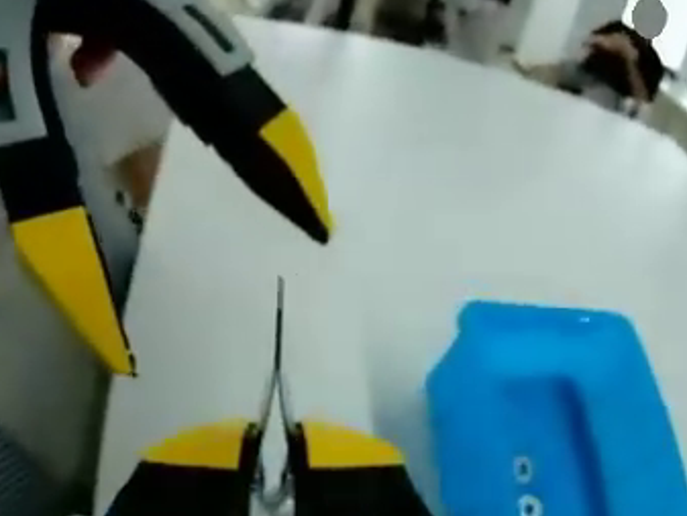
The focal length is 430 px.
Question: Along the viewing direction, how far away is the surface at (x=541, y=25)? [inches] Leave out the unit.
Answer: 135.3

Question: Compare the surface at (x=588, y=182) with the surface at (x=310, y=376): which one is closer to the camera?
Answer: surface at (x=310, y=376)

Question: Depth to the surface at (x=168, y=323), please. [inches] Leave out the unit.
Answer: 7.9

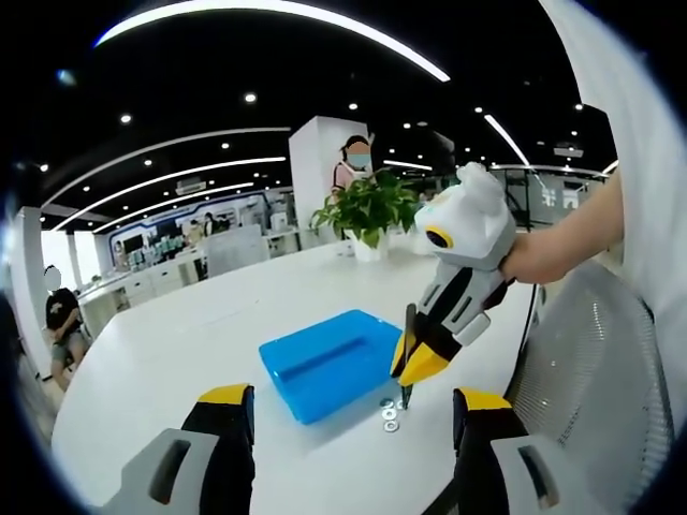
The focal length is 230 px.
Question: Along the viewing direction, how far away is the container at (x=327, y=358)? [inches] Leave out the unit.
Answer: 12.8

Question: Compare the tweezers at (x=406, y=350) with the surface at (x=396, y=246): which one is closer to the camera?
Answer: tweezers at (x=406, y=350)

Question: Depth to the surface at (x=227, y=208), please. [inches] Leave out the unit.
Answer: 175.8

